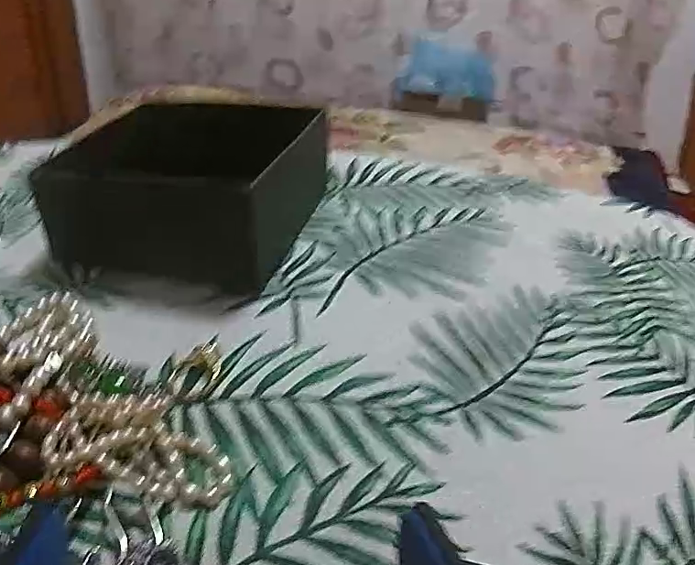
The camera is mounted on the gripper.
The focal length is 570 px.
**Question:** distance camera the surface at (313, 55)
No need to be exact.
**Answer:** 209 centimeters

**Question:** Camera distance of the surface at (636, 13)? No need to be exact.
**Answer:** 173 centimeters

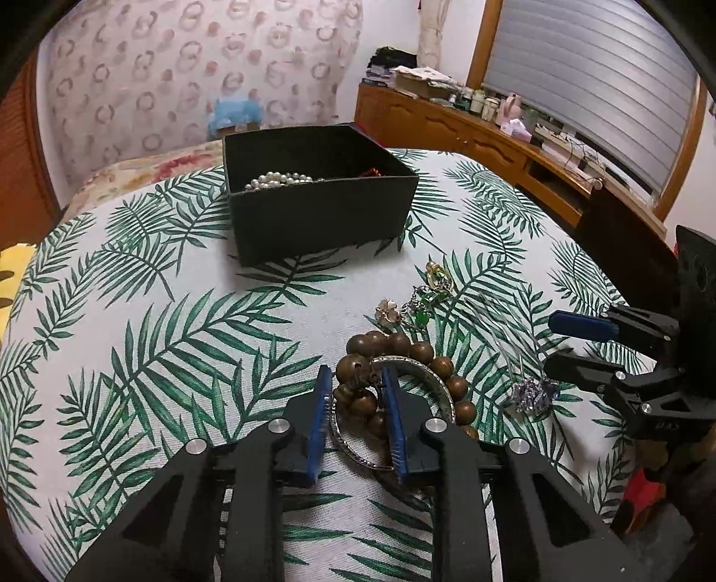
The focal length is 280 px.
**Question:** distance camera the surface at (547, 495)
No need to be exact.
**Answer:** 5 centimeters

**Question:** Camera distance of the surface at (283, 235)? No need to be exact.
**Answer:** 17 centimeters

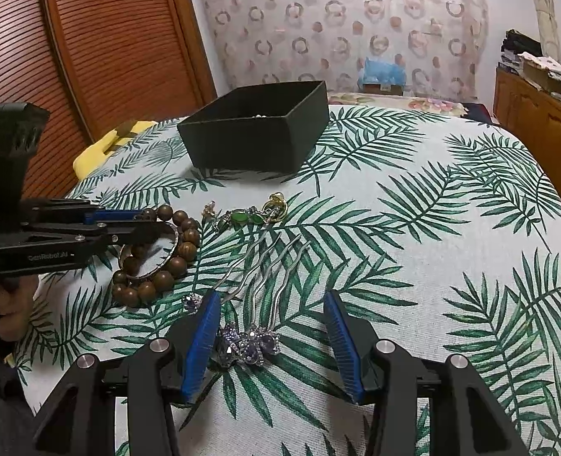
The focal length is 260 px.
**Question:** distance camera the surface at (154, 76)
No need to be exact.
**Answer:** 97 centimeters

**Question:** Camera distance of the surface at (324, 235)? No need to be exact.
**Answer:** 17 centimeters

